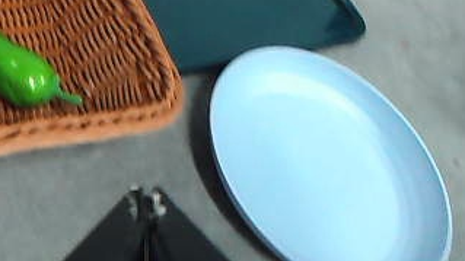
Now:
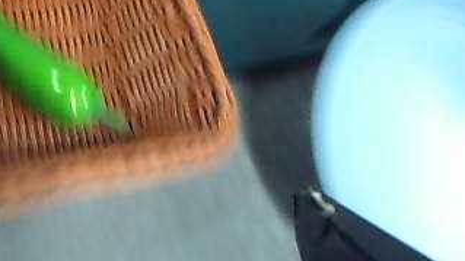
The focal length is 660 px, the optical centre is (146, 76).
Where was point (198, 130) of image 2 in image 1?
[148, 104]
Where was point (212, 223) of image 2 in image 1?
hidden
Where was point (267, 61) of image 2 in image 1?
[212, 63]
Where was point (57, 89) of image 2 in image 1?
[16, 71]
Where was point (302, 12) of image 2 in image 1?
[242, 23]
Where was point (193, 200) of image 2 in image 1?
[148, 180]
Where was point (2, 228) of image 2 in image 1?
out of view
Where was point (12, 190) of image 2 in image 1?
out of view
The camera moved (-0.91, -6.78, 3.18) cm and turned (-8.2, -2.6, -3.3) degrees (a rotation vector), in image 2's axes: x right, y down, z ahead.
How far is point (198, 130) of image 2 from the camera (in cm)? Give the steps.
In image 1: (148, 104)
Lens distortion: small
Without the rotation = (148, 104) rotated by (8.2, 2.6, 3.3) degrees = (179, 10)
Disparity in y = 10 − 130 = -120 px
Pixels from centre = 10 − 76 = -66 px
Depth = (focal length × move down − pixels from centre × move ahead) ÷ disparity = (660 × (-6.78) − (-66) × 3.18) ÷ (-120) = (-4474.8 − (-209.88)) ÷ (-120) = -4264.92 ÷ (-120) = 35.5 cm
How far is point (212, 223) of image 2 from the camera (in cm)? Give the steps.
In image 1: hidden, so can't triangulate
Depth ≈ 38.9 cm
